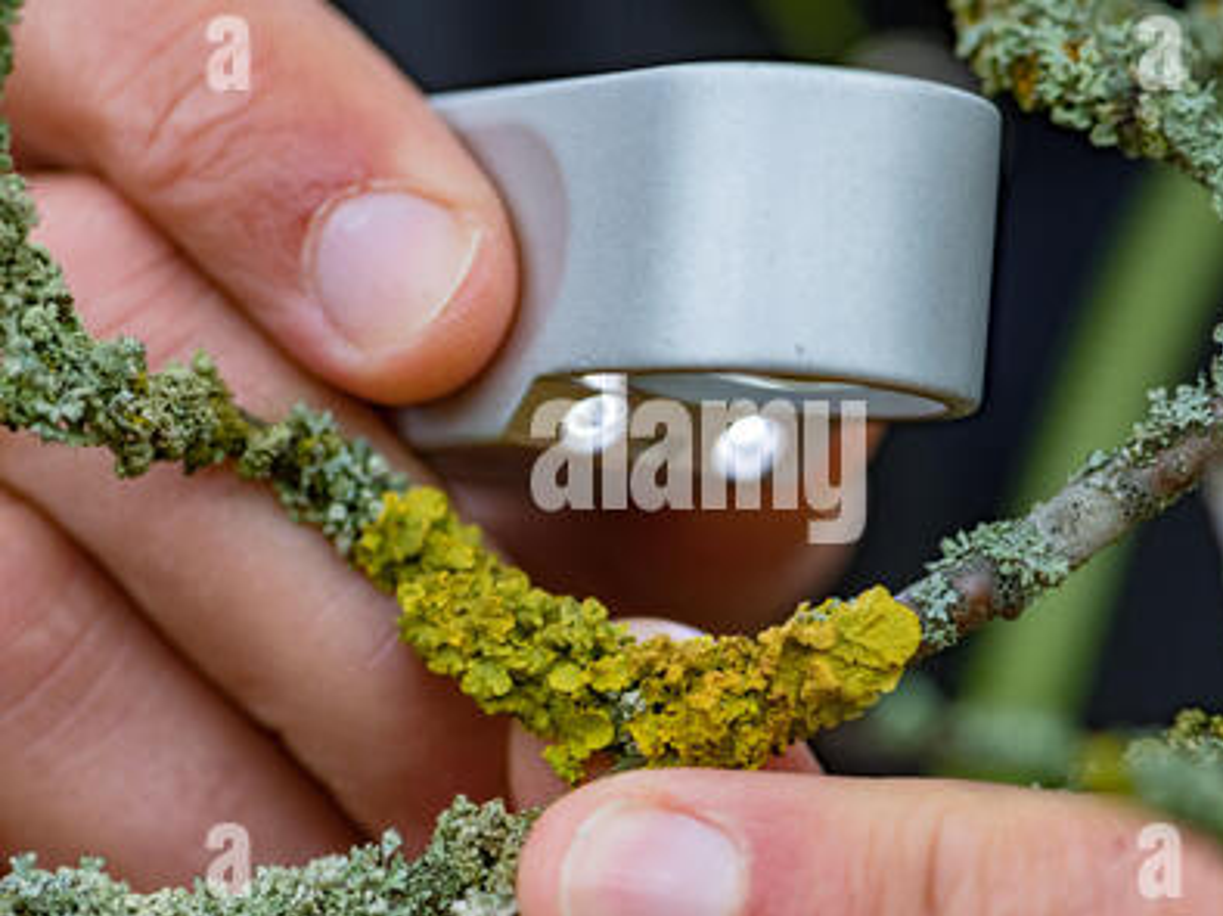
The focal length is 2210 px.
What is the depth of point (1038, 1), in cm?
15.5
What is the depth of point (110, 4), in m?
0.185
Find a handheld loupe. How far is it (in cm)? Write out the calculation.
Location: (731, 243)
Endpoints: (401, 417), (991, 218)
Size in the image = sqrt((991 - 401)^2 + (417 - 218)^2) = 623 px
Real size: about 4.0 cm
Distance = focal length * real size / size in the image = 2210 * 4.0 / 623 = 14.2 cm
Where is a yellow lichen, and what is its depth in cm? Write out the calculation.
Location: (616, 669)
Endpoints: (355, 557), (864, 706)
Size in the image = sqrt((864 - 355)^2 + (706 - 557)^2) = 530 px
Real size: about 3.5 cm
Distance = focal length * real size / size in the image = 2210 * 3.5 / 530 = 14.6 cm
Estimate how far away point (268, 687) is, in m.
0.195
